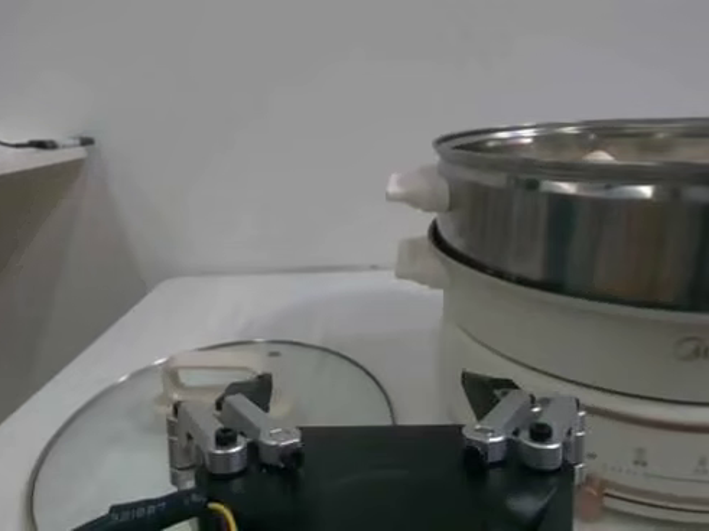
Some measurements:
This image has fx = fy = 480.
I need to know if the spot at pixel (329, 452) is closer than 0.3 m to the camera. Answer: Yes
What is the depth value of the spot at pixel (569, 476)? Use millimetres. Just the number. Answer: 144
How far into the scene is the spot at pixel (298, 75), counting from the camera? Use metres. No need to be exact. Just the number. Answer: 0.65
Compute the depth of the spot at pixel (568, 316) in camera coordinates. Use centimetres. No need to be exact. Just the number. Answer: 27
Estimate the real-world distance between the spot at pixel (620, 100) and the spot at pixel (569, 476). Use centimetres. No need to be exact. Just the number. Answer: 64
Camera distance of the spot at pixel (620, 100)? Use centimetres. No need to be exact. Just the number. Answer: 64
